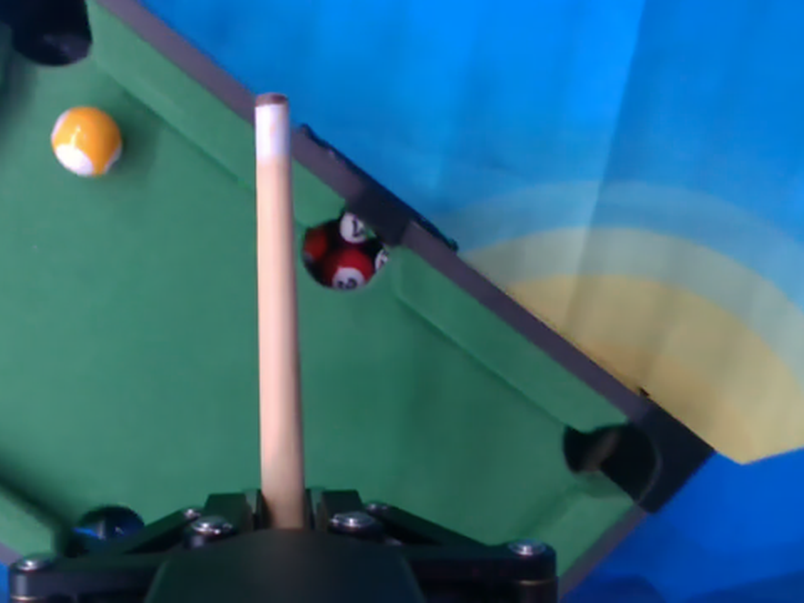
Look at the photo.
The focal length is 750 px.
For the ball at (87,143) and the cue, which is farther from the camera?
ball

Could a parallel gripper set to 0.053 m close around the ball at (87,143)? Reply YES or NO.
YES.

